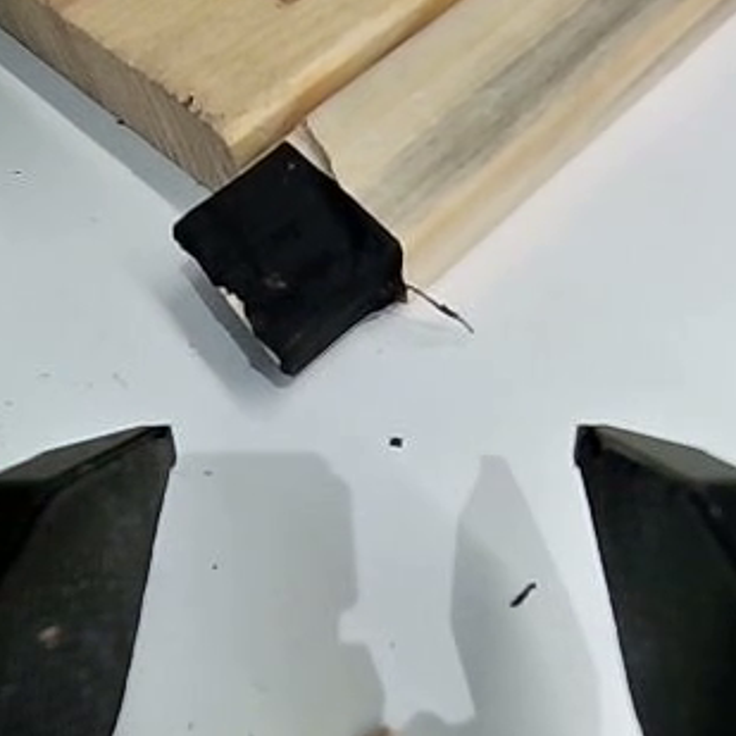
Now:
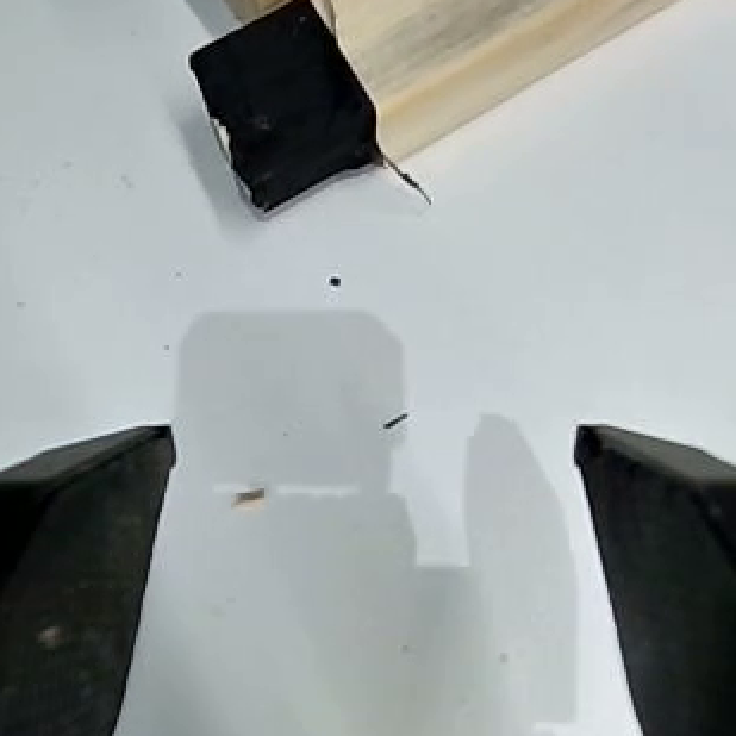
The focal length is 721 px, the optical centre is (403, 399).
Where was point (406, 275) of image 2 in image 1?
[469, 416]
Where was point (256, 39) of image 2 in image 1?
[245, 196]
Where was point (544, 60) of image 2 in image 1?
[549, 164]
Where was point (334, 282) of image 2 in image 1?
[395, 442]
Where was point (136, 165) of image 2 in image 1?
[123, 358]
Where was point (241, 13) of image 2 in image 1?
[208, 176]
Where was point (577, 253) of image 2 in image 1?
[650, 352]
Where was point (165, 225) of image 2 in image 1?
[172, 418]
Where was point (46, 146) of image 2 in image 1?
[9, 358]
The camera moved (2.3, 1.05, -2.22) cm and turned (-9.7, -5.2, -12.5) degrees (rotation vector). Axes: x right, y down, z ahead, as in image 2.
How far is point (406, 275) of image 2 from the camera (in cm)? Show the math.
Match in image 1: (469, 416)
Lens distortion: small
Corrected for the turn = (469, 416) rotated by (9.7, 5.2, 12.5) degrees = (544, 315)
Disparity in x = 544 - 406 = 138 px
Pixels from centre = 544 - 403 = 141 px
Depth = (focal length * move right - pixels from centre * move ahead) / disparity = (721 * 2.3 - 141 * (-2.22)) / 138 = (1658.3 - (-313.02)) / 138 = 1971.32 / 138 = 14.3 cm
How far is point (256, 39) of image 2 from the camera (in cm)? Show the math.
Match in image 1: (245, 196)
Lens distortion: small
Corrected for the turn = (245, 196) rotated by (9.7, 5.2, 12.5) degrees = (367, 36)
Disparity in x = 367 - 256 = 111 px
Pixels from centre = 367 - 403 = -36 px
Depth = (focal length * move right - pixels from centre * move ahead) / disparity = (721 * 2.3 - (-36) * (-2.22)) / 111 = (1658.3 - 79.92) / 111 = 1578.38 / 111 = 14.2 cm
